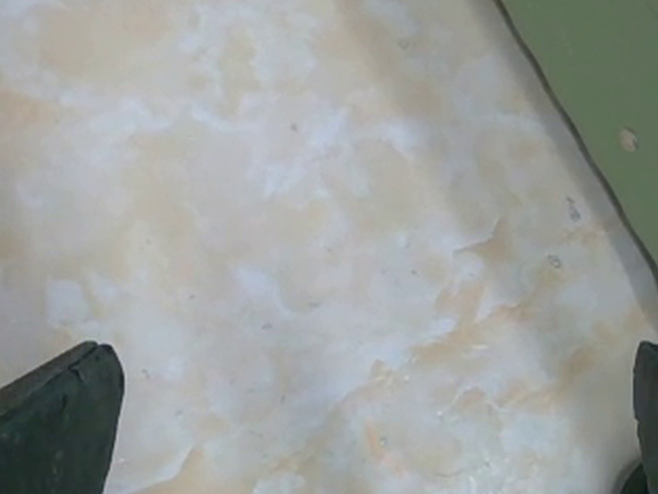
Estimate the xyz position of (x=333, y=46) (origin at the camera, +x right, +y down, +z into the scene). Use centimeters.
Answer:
(0.2, -8.2, 36.7)

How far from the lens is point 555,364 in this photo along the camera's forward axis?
33.8 centimetres

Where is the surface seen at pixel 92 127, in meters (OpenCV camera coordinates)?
(-0.086, -0.044, 0.333)

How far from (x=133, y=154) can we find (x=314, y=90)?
7.6cm

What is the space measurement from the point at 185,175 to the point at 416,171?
90 millimetres

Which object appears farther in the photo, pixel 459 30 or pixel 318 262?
pixel 459 30

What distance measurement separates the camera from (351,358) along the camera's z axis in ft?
1.058

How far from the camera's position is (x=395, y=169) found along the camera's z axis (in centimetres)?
35.3

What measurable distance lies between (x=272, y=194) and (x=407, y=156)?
2.27 inches

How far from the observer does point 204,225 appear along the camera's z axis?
32.9cm

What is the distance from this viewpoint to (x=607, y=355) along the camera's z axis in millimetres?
344

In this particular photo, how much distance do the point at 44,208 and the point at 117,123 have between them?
4.2 centimetres

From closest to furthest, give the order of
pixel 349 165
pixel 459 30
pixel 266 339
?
pixel 266 339 → pixel 349 165 → pixel 459 30

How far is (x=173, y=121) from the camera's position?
341 mm

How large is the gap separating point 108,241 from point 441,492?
0.479 ft

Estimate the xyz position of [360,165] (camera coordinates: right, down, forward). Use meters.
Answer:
(0.012, -0.032, 0.350)

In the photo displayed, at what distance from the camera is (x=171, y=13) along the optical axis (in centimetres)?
35.7

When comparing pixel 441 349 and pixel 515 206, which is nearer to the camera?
pixel 441 349

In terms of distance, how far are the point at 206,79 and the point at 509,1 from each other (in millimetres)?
128

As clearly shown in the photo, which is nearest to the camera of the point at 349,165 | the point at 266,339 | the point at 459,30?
the point at 266,339

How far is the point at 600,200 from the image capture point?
14.47 inches

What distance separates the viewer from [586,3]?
1.038ft
